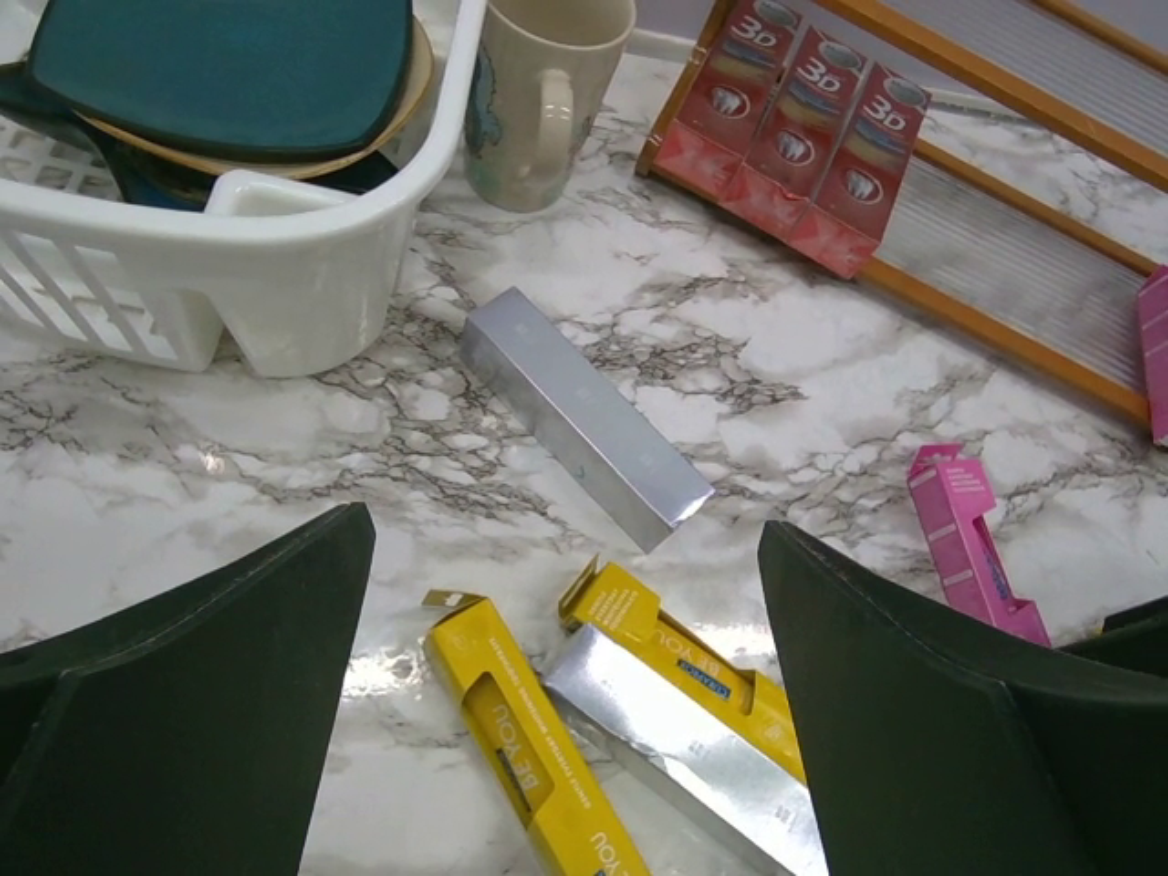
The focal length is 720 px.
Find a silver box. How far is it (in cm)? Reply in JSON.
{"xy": [630, 469], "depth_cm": 39.2}
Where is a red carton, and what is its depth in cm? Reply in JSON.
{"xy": [836, 232], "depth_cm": 49.4}
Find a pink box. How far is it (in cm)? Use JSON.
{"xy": [951, 488], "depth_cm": 45.5}
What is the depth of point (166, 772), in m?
0.079
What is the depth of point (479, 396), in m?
0.435
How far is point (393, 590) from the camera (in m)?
0.376
